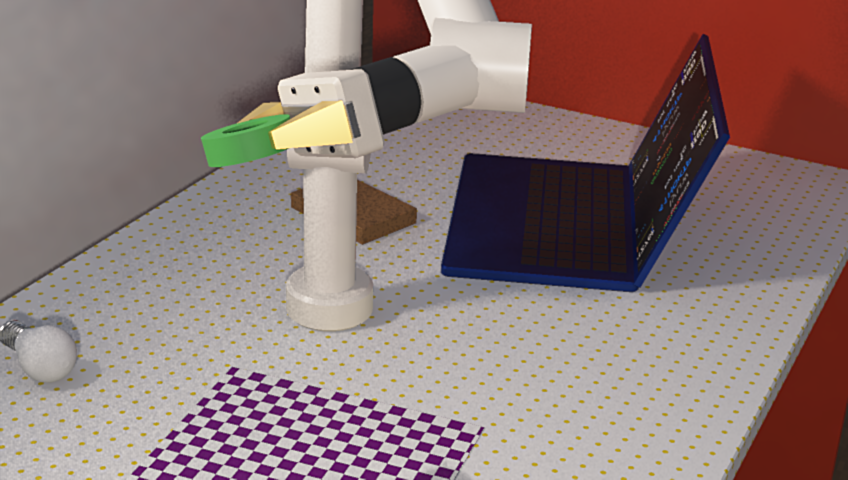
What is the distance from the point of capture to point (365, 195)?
5.252 feet

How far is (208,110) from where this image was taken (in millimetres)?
1806

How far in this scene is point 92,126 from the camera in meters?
1.599

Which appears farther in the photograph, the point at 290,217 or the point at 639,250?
the point at 290,217

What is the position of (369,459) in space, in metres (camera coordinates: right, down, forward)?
(-0.046, 0.185, 1.184)

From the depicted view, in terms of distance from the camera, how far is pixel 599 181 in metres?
1.678

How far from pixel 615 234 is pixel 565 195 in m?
0.108

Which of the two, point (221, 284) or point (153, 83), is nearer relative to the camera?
point (221, 284)

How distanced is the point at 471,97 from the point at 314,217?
356mm

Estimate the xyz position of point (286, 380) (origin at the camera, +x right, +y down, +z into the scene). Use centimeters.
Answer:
(-12.6, 12.9, 128.8)

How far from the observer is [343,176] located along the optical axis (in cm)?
131.4

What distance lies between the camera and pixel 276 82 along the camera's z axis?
1943 mm

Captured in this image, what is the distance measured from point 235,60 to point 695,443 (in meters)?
0.883

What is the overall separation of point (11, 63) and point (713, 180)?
0.835 meters

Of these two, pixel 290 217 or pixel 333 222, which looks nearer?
pixel 333 222

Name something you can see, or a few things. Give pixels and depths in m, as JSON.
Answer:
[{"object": "laptop", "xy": [589, 200], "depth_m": 1.628}]

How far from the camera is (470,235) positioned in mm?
1538

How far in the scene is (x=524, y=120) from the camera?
6.145ft
